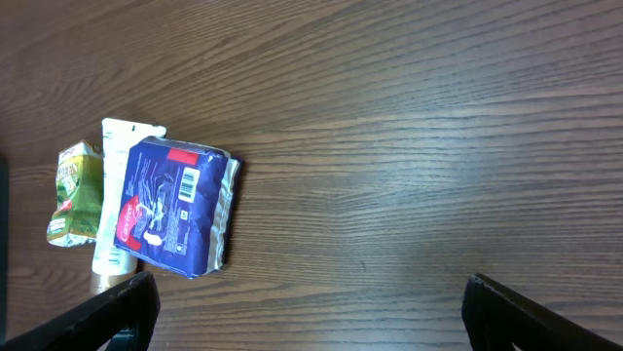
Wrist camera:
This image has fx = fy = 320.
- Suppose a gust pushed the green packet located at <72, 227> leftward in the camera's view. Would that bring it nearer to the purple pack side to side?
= no
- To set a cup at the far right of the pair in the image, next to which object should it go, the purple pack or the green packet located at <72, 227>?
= the purple pack
